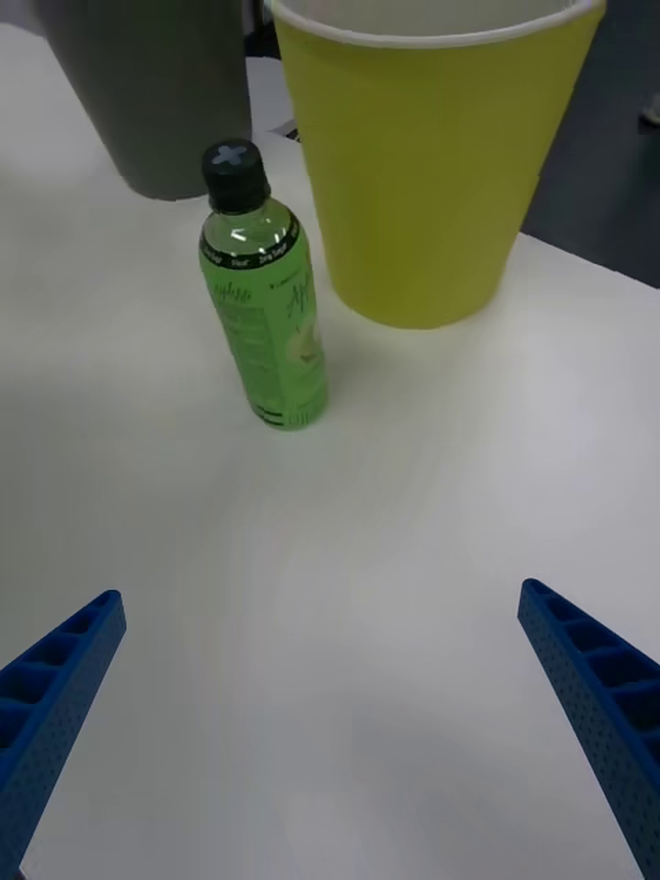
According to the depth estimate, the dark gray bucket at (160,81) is 47.3 cm from the camera.
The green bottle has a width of 6.0 cm.
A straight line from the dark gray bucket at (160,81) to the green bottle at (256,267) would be 31.6 cm long.
